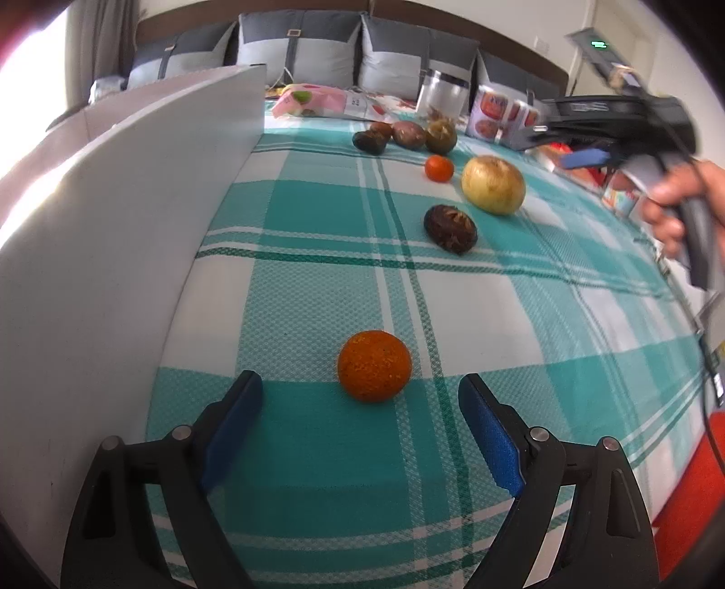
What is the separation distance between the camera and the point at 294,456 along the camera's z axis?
0.099m

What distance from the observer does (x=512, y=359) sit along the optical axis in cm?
14.5

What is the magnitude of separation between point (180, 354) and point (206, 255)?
7.0 cm

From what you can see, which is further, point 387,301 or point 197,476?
point 387,301

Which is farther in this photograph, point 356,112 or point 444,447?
point 356,112

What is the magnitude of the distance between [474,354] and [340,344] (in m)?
0.074

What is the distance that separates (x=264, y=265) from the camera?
16.1 cm

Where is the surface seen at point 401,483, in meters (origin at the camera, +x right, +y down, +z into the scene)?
(0.018, 0.076, 0.098)

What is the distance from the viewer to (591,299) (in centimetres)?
20.0

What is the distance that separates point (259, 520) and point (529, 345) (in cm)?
17.5

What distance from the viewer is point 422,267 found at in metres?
0.183

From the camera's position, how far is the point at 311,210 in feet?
0.668

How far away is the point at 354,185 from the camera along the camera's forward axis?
238 millimetres

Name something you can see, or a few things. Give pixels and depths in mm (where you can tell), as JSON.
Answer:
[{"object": "white board", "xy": [113, 227]}, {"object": "dark brown fruit", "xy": [450, 228], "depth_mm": 189}, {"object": "rough-skinned orange", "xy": [374, 366], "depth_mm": 108}, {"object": "teal checked cloth", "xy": [521, 317], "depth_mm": 167}]

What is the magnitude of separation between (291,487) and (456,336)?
11.5cm

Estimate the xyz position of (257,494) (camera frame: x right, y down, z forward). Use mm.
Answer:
(-40, 77, 86)

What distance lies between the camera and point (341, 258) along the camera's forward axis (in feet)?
0.575

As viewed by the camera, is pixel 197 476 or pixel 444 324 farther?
pixel 444 324
